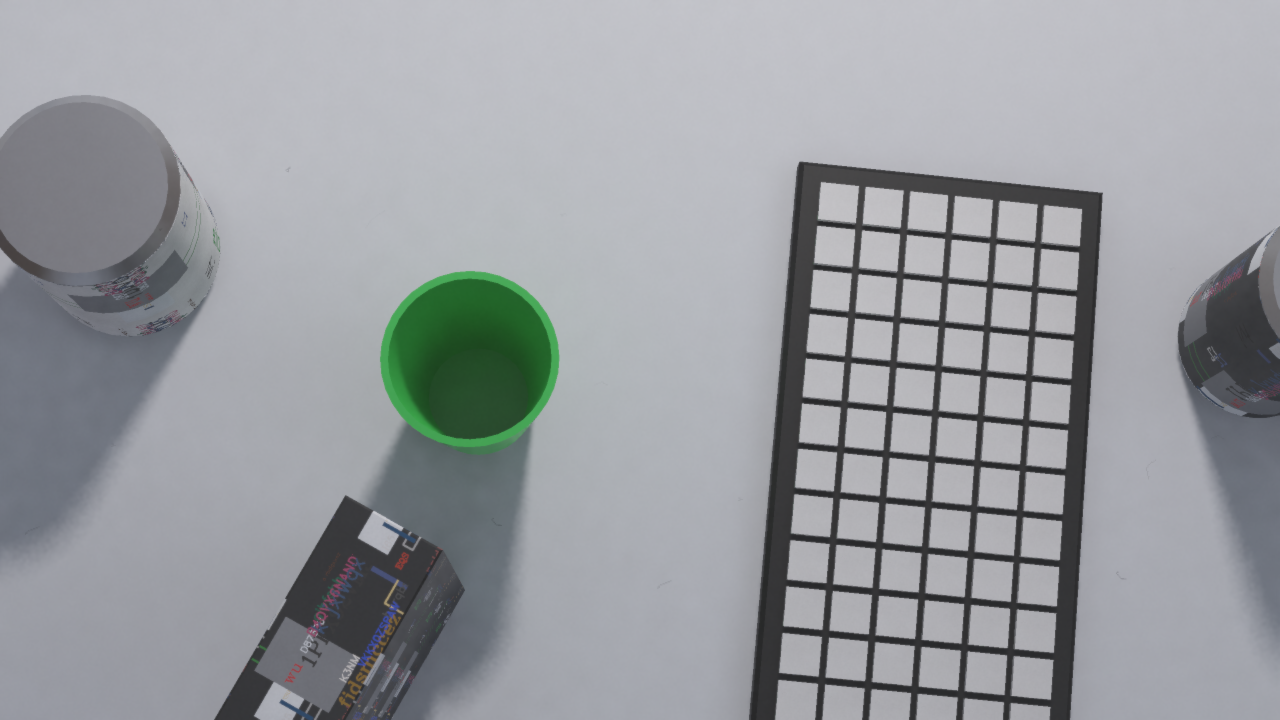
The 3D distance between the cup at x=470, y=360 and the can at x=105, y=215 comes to 17.3 cm.
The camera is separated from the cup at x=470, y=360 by 94.5 cm.
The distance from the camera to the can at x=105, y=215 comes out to 84.3 cm.
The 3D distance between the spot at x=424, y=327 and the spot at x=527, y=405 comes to 7.3 cm.
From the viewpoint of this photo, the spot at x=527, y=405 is 94.2 cm away.
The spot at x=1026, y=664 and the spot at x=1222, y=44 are 28.8 cm apart.
